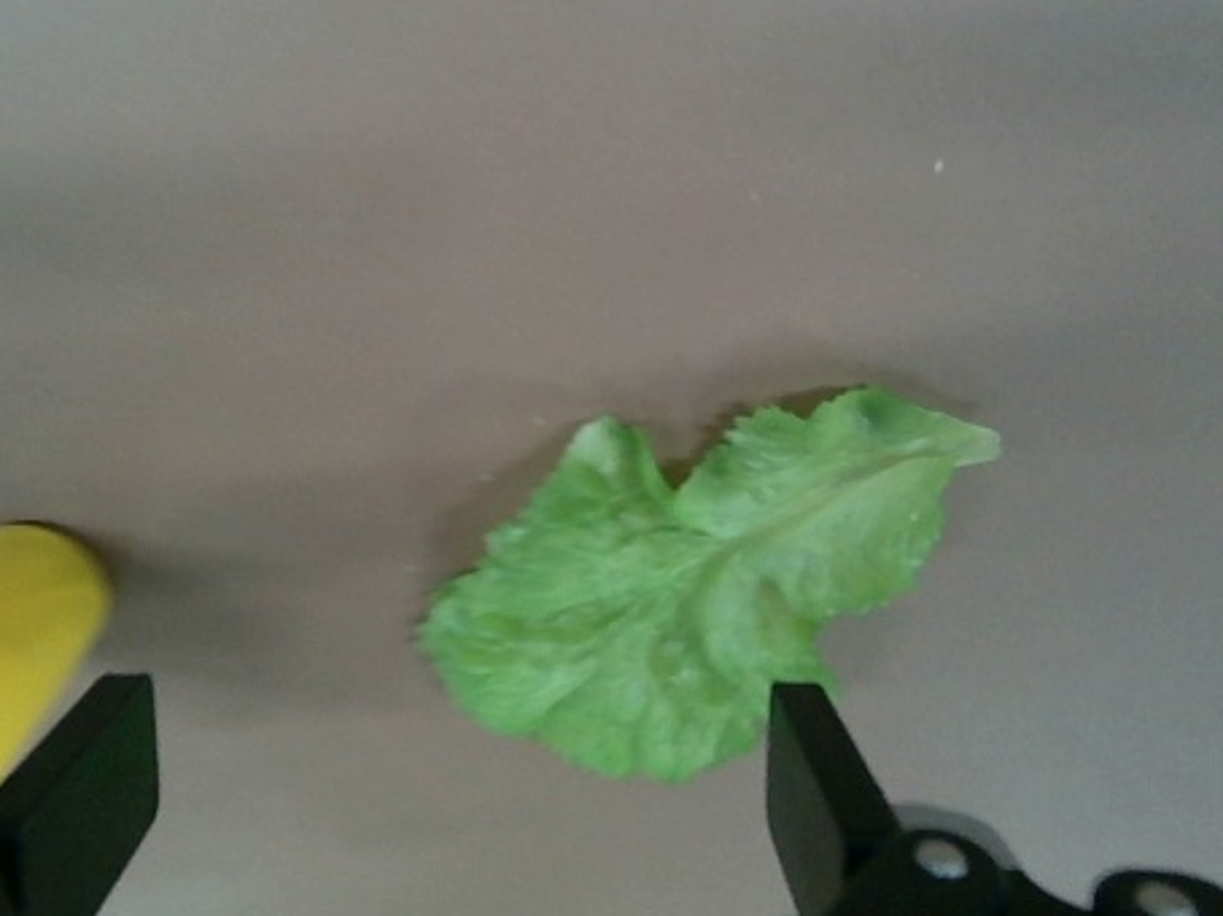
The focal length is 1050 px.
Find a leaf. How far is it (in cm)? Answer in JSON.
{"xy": [626, 618], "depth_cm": 29.7}
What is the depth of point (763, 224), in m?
0.265
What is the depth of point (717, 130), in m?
0.256
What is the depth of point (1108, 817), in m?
0.339
